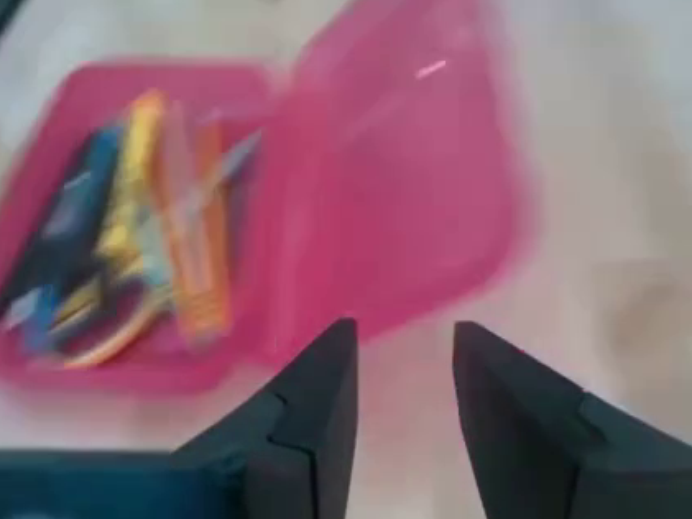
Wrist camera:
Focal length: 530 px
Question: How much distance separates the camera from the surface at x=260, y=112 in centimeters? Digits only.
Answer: 36.3

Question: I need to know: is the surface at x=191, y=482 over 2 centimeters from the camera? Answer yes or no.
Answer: yes

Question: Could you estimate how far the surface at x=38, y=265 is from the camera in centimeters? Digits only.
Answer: 29.4

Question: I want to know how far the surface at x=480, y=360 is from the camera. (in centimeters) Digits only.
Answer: 8.7

